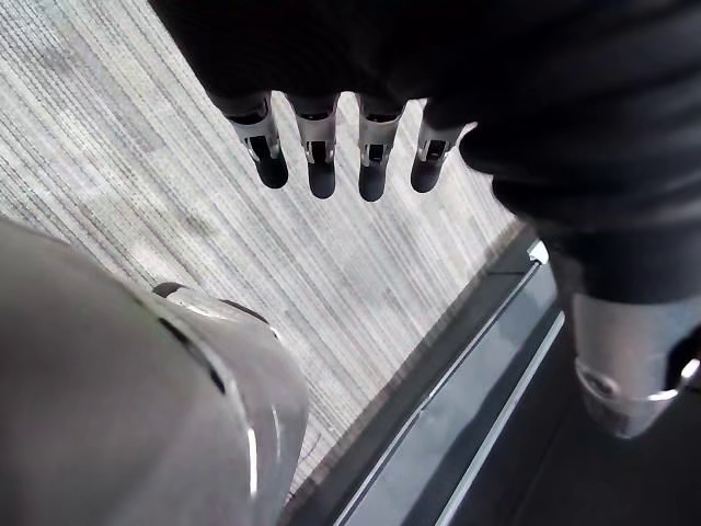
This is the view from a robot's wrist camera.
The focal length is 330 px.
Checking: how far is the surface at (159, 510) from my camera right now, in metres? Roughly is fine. approx. 0.09 metres
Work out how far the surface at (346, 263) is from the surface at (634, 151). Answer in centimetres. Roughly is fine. approx. 62 centimetres
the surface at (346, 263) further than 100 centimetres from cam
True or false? false
